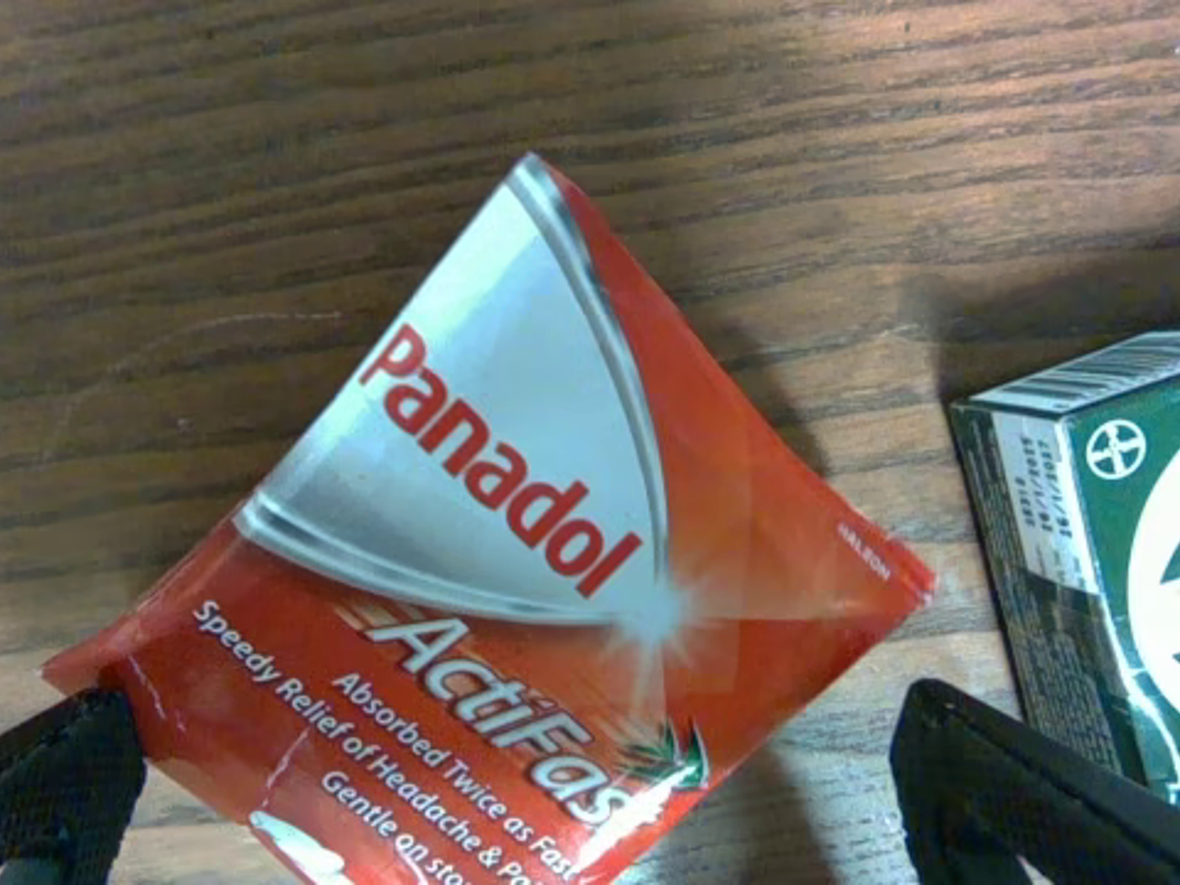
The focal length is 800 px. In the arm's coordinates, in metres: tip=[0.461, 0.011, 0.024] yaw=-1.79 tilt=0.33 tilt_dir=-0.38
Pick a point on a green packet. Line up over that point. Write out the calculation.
Green packet: pixel (1117, 446)
Spot straight below the gripper: (490, 726)
Gap right in the picture ≈ 0.081 m
Gap up in the picture ≈ 0.032 m
Picture right, in the arm's axes = (cos(yaw), sin(yaw)) = (cos(-1.79), sin(-1.79)) = (-0.217, -0.976)
Picture up, in the arm's axes = (-sin(yaw), cos(yaw)) = (0.976, -0.217)
Move = gap right × picture right + gap up × picture up = 0.081 × (-0.217, -0.976) + 0.032 × (0.976, -0.217) = (0.014, -0.086) m
Goal = tip + move = (0.461, 0.011) + (0.014, -0.086) = (0.475, -0.075) m
Distance to move = √(0.014² + (-0.086)²) = 0.087 m
Lined up already (within 0.02 m)? 0.087 ≥ 0.02, so no
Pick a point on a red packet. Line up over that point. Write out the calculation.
Red packet: pixel (537, 586)
Spot straight below the gripper: (490, 726)
Gap right in the picture ≈ 0.004 m
Gap up in the picture ≈ 0.017 m
Picture right, in the arm's axes = (cos(yaw), sin(yaw)) = (cos(-1.79), sin(-1.79)) = (-0.217, -0.976)
Picture up, in the arm's axes = (-sin(yaw), cos(yaw)) = (0.976, -0.217)
Move = gap right × picture right + gap up × picture up = 0.004 × (-0.217, -0.976) + 0.017 × (0.976, -0.217) = (0.016, -0.008) m
Goal = tip + move = (0.461, 0.011) + (0.016, -0.008) = (0.477, 0.003) m
Distance to move = √(0.016² + (-0.008)²) = 0.018 m
Lined up already (within 0.02 m)? 0.018 < 0.02, so yes
